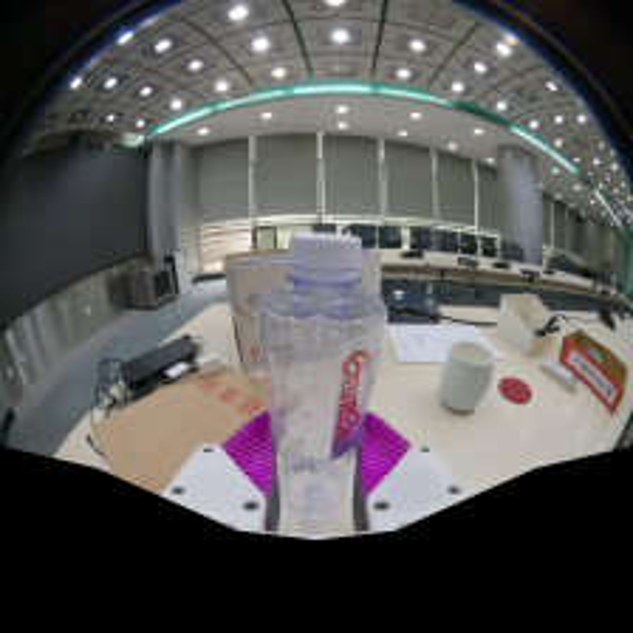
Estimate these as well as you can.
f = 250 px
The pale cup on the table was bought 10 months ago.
Give me the range from the camera to the spot at [120, 306]. (in metres) Leave out the unit.
Answer: 3.09
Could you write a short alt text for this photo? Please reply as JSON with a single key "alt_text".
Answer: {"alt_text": "Fisheye view of a gripper at a cluttered table in a large conference room with rows of ceiling lights"}
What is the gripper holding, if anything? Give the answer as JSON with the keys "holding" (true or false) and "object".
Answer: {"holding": true, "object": "clear plastic bottle with a white cap"}
Depth reading at the white cup at [467, 374]? (in metres) Leave out the unit.
Answer: 0.32
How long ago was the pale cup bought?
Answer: 10 months ago
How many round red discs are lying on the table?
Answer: One
How far off is the spot at [416, 213] from whoever took this picture? (in metres) Leave out the unit.
Answer: 5.04
